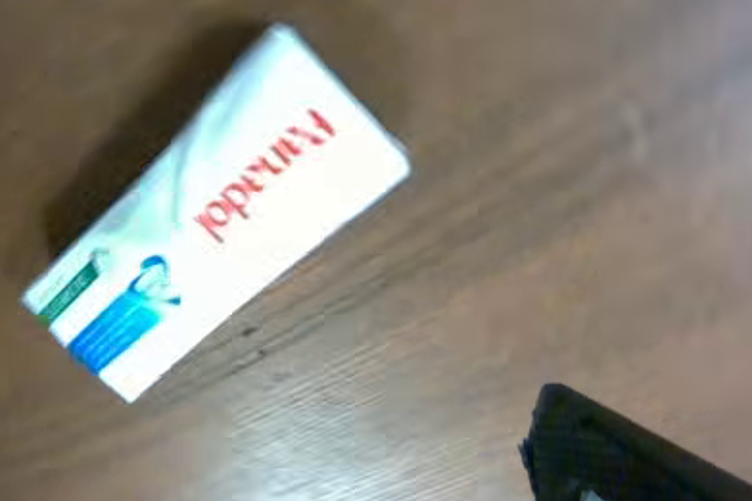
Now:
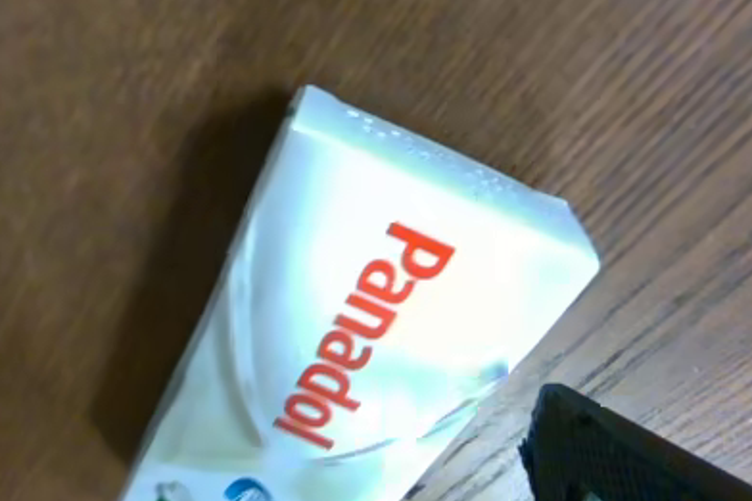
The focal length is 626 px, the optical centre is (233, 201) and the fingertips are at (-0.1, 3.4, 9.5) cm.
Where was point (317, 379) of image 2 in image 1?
[232, 193]
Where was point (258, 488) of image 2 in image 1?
[163, 265]
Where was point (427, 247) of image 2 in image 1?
[325, 127]
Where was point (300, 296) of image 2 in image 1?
[243, 136]
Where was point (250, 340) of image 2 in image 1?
[201, 157]
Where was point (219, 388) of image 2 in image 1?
[169, 184]
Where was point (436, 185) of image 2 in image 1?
[341, 95]
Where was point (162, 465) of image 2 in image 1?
[104, 235]
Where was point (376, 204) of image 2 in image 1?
[307, 93]
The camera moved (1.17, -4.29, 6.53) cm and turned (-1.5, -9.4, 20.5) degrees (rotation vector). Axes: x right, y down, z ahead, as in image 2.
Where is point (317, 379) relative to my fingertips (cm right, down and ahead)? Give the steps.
Same point in image 1: (232, 193)
Lens distortion: small
Without the rotation = (232, 193) rotated by (1.5, 9.4, -20.5) degrees = (328, 159)
Shift in y = 159 - 379 = -220 px
Pixels from centre = 159 - 201 = -42 px
Depth = (focal length * move down - pixels from centre * move ahead) / shift = (626 * (-4.29) - (-42) * 6.53) / (-220) = (-2685.54 - (-274.26)) / (-220) = -2411.28 / (-220) = 11.0 cm
Right of the camera = (x - centre x) * depth / focal length = (317 - 233) * 11.0 / 626 = 1.5 cm
Down from the camera = (y - centre y) * depth / focal length = (379 - 201) * 11.0 / 626 = 3.1 cm
From the fingertips = (right, down, depth) - fingertips = (1.5, 3.1, 11.0) - (-0.1, 3.4, 9.5) = (1.6, -0.3, 1.5) cm
Between the fingers? maybe
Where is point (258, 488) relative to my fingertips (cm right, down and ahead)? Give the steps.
Same point in image 1: (163, 265)
Lens distortion: small
Without the rotation = (163, 265) rotated by (1.5, 9.4, -20.5) degrees = (288, 251)
Shift in y = 251 - 488 = -237 px
Pixels from centre = 251 - 201 = 50 px
Depth = (focal length * move down - pixels from centre * move ahead) / shift = (626 * (-4.29) - 50 * 6.53) / (-237) = (-2685.54 - 326.5) / (-237) = -3012.04 / (-237) = 12.7 cm
Right of the camera = (x - centre x) * depth / focal length = (258 - 233) * 12.7 / 626 = 0.5 cm
Down from the camera = (y - centre y) * depth / focal length = (488 - 201) * 12.7 / 626 = 5.8 cm
From the fingertips = (right, down, depth) - fingertips = (0.5, 5.8, 12.7) - (-0.1, 3.4, 9.5) = (0.6, 2.4, 3.2) cm
Between the fingers? no
